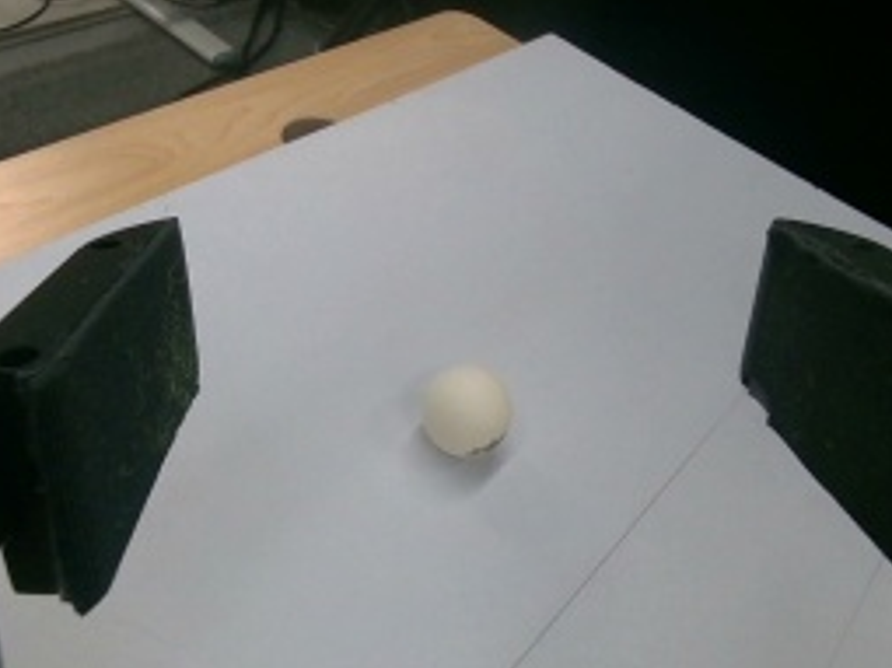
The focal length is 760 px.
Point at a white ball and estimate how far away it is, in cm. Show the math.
Location: (466, 400)
Endpoints: (468, 365), (468, 456)
Span in pixels = 456 − 365 = 91 px
True span ≈ 3.9 cm
Depth = focal length × true span ÷ span in pixels = 760 × 3.9 ÷ 91 = 32.6 cm
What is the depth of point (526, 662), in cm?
28.3
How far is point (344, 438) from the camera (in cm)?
33.7
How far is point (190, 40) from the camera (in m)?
1.794
